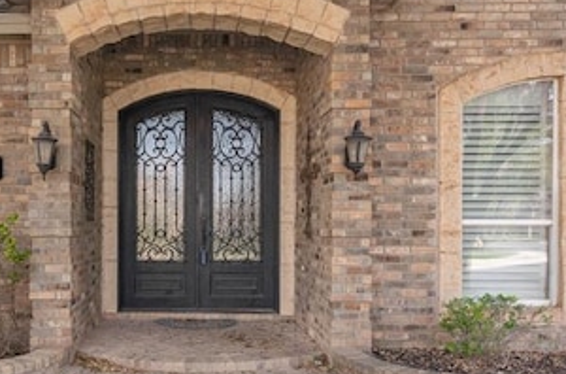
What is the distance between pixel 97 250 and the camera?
6.00 m

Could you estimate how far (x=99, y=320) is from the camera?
235 inches

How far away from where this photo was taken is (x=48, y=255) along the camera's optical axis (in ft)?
15.0

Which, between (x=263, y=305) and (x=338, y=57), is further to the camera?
(x=263, y=305)

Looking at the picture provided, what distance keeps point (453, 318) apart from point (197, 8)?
352 centimetres

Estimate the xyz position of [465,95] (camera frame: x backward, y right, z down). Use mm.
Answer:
(-5705, 1639, -851)

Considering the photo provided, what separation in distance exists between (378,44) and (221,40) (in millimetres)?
1753

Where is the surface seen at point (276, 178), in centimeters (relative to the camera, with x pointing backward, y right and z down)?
(-663, -11, -10)

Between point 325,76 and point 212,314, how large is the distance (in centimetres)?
294

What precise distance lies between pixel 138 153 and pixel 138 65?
1013mm

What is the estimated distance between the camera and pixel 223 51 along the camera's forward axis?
636 cm

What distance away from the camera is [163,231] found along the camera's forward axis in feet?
21.3

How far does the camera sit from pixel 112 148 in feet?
20.4

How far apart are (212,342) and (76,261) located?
150 cm

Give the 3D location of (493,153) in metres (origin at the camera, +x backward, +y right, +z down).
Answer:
(-5.90, 1.95, -0.31)

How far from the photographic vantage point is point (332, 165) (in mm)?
5090

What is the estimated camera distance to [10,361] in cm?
418

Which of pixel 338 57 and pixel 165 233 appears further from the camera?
pixel 165 233

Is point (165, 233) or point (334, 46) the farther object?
point (165, 233)

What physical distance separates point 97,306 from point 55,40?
292 centimetres

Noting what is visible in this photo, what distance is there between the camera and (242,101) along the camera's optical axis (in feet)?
21.7
